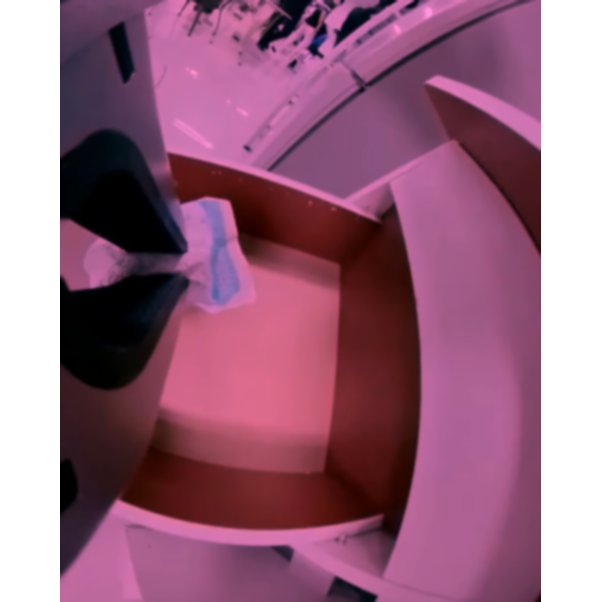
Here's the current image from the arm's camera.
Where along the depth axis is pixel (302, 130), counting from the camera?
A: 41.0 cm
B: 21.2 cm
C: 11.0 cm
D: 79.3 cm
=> A: 41.0 cm
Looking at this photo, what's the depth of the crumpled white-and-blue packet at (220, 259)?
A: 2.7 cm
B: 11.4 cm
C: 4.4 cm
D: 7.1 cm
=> B: 11.4 cm
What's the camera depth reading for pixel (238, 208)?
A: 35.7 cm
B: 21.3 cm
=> B: 21.3 cm
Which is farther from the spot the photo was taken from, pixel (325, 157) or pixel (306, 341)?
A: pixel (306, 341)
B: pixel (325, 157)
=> B: pixel (325, 157)
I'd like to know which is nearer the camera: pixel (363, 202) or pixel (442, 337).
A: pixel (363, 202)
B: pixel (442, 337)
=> B: pixel (442, 337)
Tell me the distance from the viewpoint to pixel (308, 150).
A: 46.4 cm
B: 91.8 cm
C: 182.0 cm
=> A: 46.4 cm
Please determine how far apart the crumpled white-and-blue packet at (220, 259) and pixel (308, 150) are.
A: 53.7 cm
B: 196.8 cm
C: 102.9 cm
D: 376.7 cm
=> A: 53.7 cm
